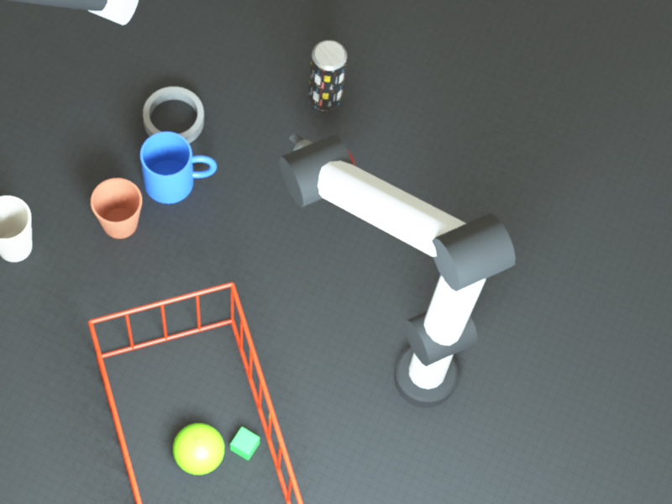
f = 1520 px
The camera sees the cup @ x=117, y=207 at a depth of 2.32 m.
The estimated depth of pixel x=643, y=28 from the camera is 2.52 m.
Comparing pixel x=444, y=354 with the mug @ x=170, y=167, the nearer to the camera is pixel x=444, y=354.
